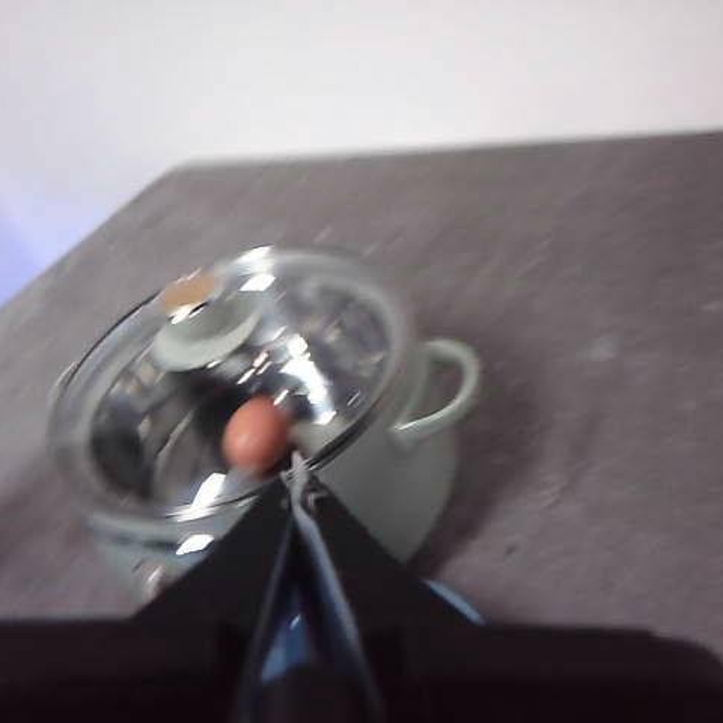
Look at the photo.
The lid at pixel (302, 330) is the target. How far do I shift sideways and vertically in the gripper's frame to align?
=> 0.003 metres right and 0.092 metres down.
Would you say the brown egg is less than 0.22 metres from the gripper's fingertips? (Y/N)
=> N.
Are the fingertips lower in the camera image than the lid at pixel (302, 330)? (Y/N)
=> Y.
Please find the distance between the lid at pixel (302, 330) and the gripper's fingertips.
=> Around 0.390 metres.
